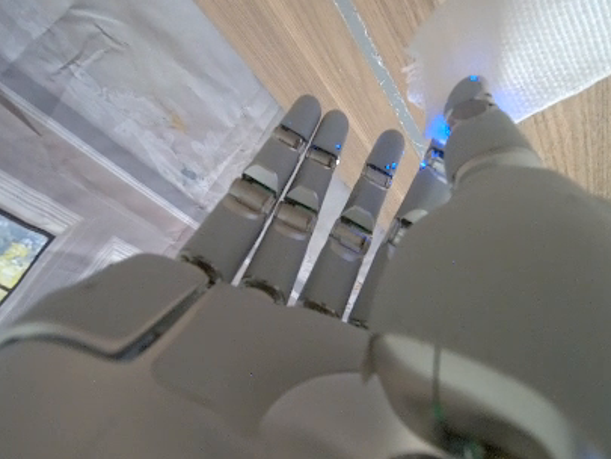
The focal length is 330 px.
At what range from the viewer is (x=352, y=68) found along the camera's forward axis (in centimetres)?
28.6

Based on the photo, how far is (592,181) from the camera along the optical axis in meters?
0.198

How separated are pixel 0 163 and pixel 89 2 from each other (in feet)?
0.576

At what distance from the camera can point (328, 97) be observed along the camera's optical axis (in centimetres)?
36.6

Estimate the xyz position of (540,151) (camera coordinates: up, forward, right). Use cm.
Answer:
(4.7, 20.7, 15.5)

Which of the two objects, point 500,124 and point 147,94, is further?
point 147,94

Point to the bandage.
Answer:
[568,21]

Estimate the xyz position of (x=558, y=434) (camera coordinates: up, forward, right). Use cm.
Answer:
(-2.2, 3.7, 3.0)

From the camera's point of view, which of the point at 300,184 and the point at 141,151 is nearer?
the point at 300,184

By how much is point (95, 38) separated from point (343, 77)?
26.9cm

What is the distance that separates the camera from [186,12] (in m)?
0.412

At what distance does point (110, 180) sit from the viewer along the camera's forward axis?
0.416m

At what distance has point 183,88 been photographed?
0.431m

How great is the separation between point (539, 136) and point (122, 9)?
16.54 inches

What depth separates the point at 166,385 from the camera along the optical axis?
5.5cm

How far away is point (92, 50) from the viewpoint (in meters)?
0.375

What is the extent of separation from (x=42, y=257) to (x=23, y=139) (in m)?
0.121

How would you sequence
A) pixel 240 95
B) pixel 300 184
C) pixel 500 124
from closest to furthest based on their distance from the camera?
pixel 500 124, pixel 300 184, pixel 240 95
